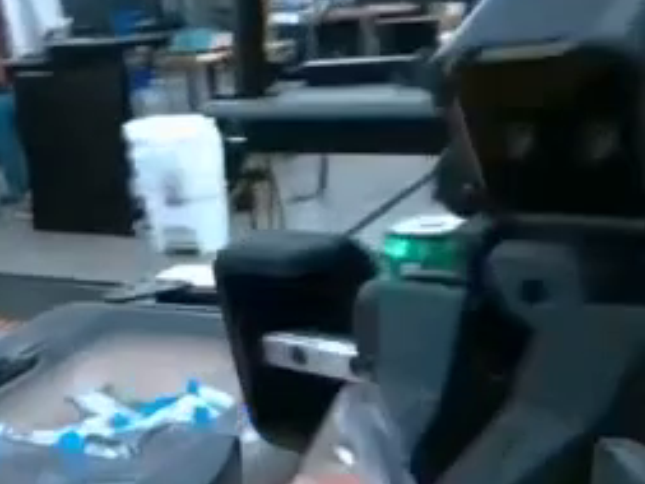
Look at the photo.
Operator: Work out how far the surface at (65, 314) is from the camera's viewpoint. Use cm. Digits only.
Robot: 56.9
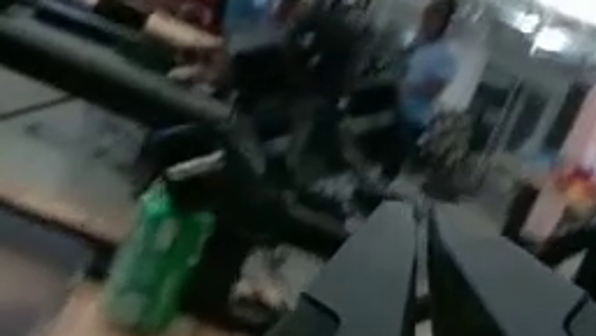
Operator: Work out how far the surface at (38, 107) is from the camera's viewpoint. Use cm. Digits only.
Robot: 436.6
